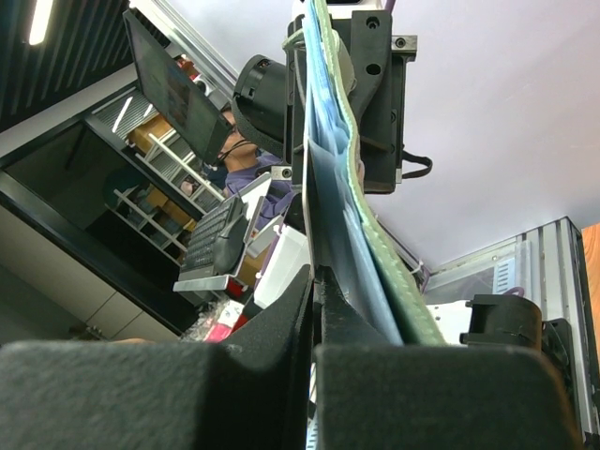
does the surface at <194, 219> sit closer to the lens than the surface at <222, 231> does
nope
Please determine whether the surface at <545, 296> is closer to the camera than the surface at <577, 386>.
nope
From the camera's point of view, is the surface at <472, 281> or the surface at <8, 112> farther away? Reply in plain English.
The surface at <8, 112> is more distant.
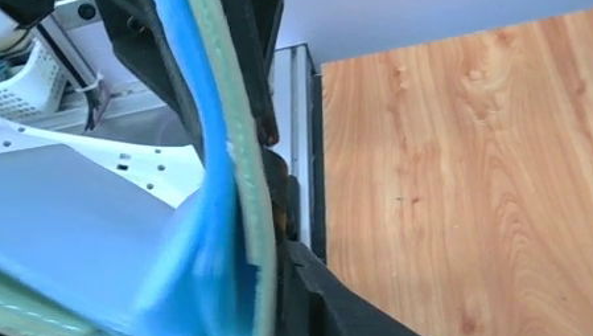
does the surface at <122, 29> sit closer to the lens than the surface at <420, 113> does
yep
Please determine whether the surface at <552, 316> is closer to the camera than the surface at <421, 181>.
yep
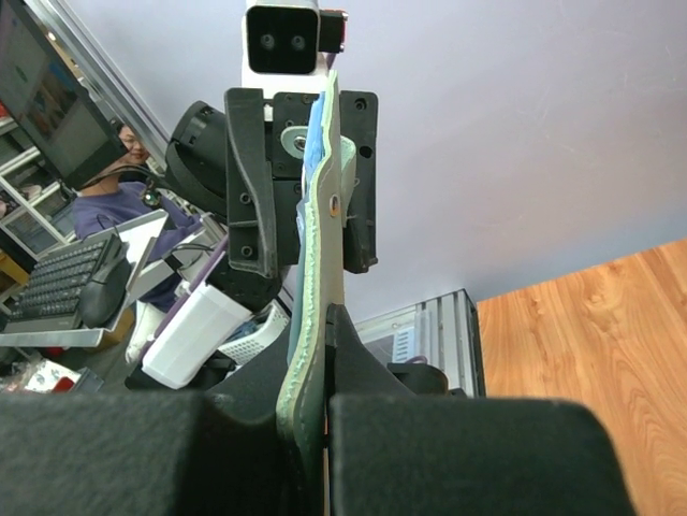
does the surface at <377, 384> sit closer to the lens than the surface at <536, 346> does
yep
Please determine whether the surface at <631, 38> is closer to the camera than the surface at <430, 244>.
yep
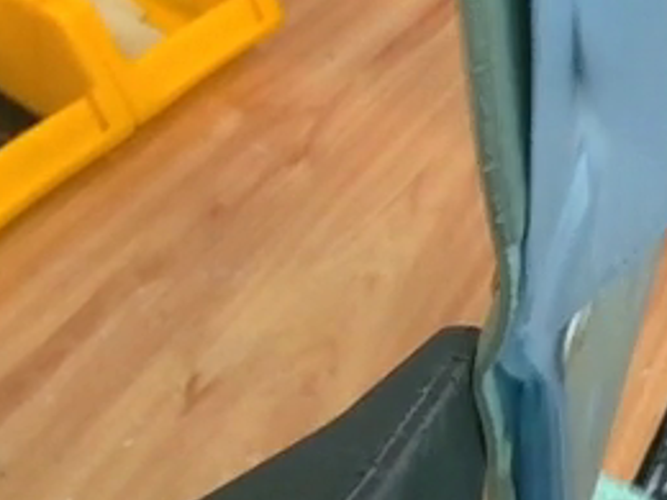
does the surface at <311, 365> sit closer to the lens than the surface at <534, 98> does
nope
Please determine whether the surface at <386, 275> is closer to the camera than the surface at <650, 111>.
nope
